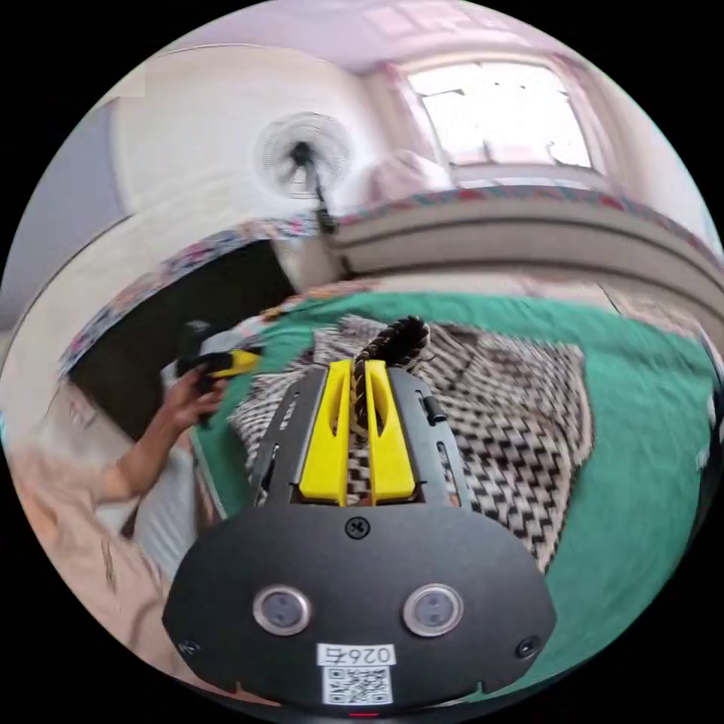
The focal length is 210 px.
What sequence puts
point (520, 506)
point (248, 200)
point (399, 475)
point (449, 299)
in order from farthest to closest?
point (248, 200)
point (449, 299)
point (520, 506)
point (399, 475)

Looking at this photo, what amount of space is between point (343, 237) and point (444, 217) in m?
0.961

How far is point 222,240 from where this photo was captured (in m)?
1.061

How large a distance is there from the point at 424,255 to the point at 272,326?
1258mm

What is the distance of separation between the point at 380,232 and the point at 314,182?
68.1cm

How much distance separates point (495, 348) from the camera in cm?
38.8

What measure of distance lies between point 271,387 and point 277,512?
20.54 inches

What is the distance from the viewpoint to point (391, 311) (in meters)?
0.715

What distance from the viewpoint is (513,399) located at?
0.294 metres

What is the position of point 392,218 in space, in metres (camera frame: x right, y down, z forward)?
(0.256, -1.186, 1.410)

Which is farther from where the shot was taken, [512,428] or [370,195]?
[370,195]

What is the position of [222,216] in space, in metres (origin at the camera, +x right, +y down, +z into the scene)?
(-1.034, -1.133, 1.118)

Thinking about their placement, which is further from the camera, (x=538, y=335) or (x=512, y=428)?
(x=538, y=335)

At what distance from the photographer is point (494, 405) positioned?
0.298 meters

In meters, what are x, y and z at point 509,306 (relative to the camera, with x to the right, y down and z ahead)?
(0.424, -0.174, 0.495)

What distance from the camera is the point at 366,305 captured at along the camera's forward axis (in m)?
0.815

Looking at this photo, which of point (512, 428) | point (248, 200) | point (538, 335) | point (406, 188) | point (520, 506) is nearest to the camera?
point (520, 506)

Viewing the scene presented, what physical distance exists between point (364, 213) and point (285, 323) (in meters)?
1.216

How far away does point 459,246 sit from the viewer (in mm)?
1278

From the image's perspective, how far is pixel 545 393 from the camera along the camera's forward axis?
273 millimetres

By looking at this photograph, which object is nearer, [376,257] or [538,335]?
[538,335]

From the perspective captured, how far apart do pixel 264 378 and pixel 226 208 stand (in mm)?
1547

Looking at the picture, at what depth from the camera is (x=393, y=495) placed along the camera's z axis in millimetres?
60
